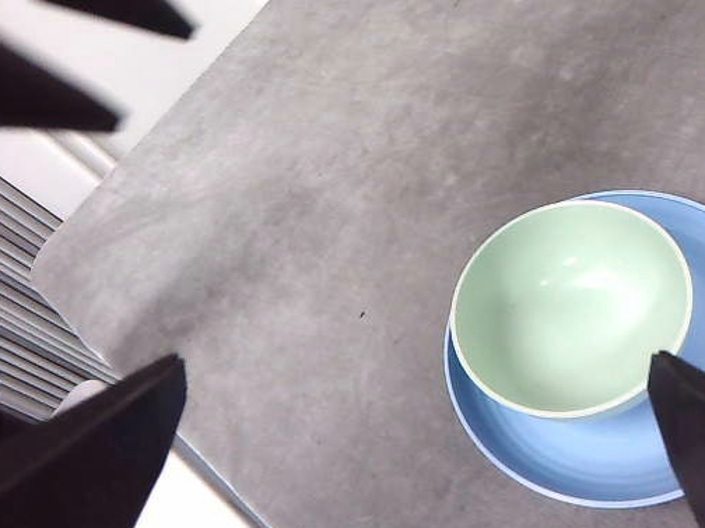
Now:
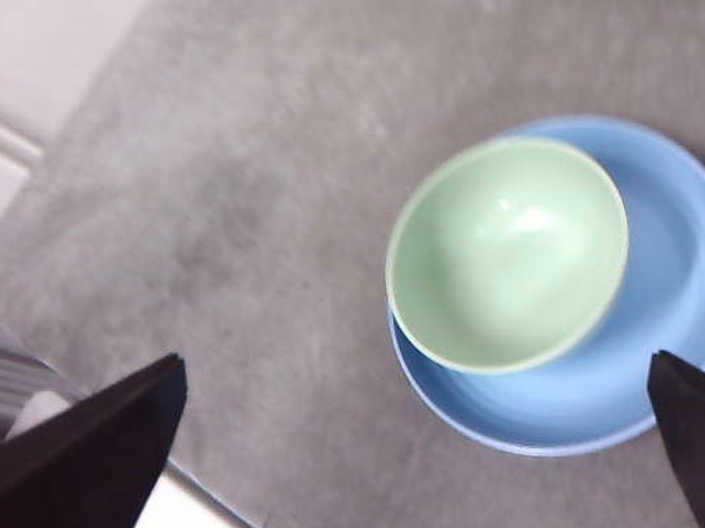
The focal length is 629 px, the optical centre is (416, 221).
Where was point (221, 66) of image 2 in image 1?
[303, 99]
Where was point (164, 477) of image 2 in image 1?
[202, 479]
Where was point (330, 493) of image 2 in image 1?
[364, 518]
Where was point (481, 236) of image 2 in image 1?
[540, 289]
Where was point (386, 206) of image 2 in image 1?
[448, 248]
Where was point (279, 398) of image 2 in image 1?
[323, 418]
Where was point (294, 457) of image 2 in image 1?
[332, 477]
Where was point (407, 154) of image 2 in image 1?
[473, 202]
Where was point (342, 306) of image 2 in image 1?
[394, 338]
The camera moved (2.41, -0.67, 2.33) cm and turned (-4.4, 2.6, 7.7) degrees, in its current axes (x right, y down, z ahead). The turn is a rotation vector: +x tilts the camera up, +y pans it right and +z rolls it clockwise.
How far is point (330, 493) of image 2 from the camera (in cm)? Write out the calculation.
Match in image 1: (364, 518)
Lens distortion: small
Corrected for the turn = (364, 518) rotated by (4.4, -2.6, -7.7) degrees = (373, 468)
Parallax in x = 373 − 330 = 43 px
Pixels from centre = 373 − 416 = -43 px
Depth = (focal length × move right − pixels from centre × move ahead) ÷ parallax = (629 × 2.41 − (-43) × 2.33) ÷ 43 = (1515.89 − (-100.19)) ÷ 43 = 1616.08 ÷ 43 = 37.6 cm
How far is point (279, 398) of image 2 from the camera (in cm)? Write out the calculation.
Match in image 1: (323, 418)
Lens distortion: small
Corrected for the turn = (323, 418) rotated by (4.4, -2.6, -7.7) degrees = (320, 380)
Parallax in x = 320 − 279 = 41 px
Pixels from centre = 320 − 416 = -96 px
Depth = (focal length × move right − pixels from centre × move ahead) ÷ parallax = (629 × 2.41 − (-96) × 2.33) ÷ 41 = (1515.89 − (-223.68)) ÷ 41 = 1739.57 ÷ 41 = 42.4 cm
